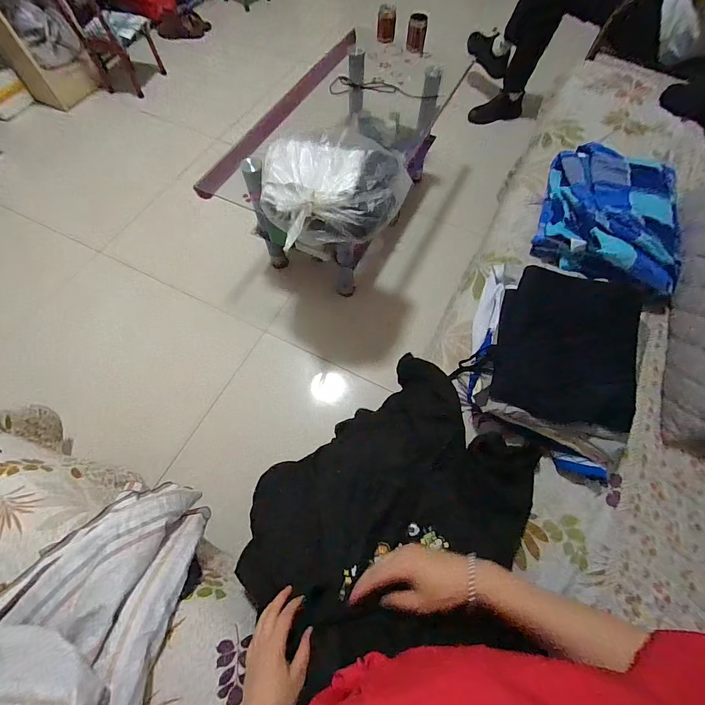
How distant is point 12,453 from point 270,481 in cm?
53.2

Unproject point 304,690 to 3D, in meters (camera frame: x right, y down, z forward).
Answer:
(-0.058, 0.413, 0.427)

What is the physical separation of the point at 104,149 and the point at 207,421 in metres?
2.02

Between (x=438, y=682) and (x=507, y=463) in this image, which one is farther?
(x=507, y=463)

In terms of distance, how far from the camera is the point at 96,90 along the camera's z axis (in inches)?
78.95

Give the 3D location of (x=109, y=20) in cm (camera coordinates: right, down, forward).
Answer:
(-127.2, -174.0, 183.1)

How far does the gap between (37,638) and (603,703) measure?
663 millimetres

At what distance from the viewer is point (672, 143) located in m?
1.06

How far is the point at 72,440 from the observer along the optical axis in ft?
3.65

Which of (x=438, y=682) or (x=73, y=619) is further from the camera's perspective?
(x=73, y=619)

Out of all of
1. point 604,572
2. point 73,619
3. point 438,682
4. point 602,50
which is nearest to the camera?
point 438,682

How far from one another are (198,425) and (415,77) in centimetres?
146.8

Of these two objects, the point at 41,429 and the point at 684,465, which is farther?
the point at 41,429

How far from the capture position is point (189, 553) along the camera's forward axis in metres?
0.62

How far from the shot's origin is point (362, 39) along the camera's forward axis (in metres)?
1.37

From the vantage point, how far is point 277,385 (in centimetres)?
122.3

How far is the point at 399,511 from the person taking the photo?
0.55m

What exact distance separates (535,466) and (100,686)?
717mm

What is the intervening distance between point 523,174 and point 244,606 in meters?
1.28

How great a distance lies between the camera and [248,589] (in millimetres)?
601

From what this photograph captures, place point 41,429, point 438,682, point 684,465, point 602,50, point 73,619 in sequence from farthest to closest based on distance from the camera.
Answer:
point 602,50 > point 41,429 > point 684,465 > point 73,619 > point 438,682

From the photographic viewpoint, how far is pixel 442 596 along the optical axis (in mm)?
402

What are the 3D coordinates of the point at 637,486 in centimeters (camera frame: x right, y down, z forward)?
(52.5, 24.7, 64.4)
